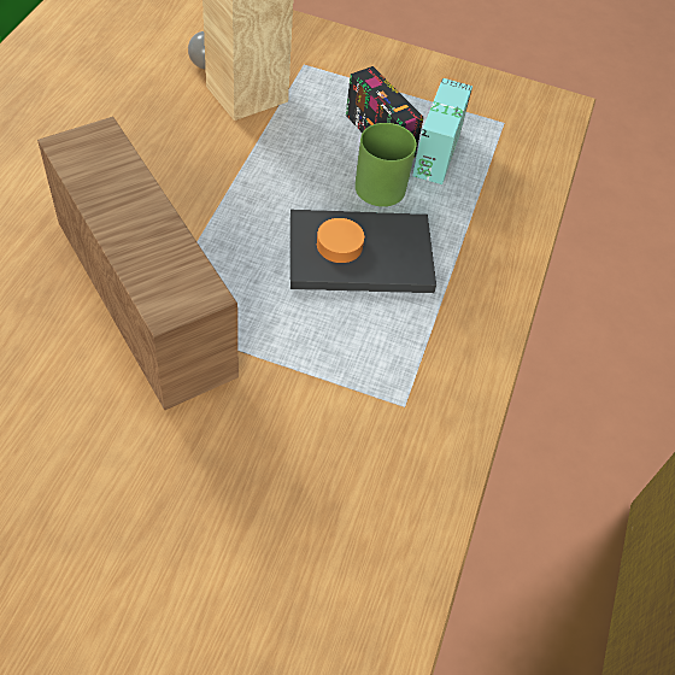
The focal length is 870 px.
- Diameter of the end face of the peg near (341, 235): 4 centimetres
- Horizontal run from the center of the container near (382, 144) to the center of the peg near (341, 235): 10 centimetres
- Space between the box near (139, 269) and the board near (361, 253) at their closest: 8 centimetres
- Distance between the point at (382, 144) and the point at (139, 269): 31 centimetres
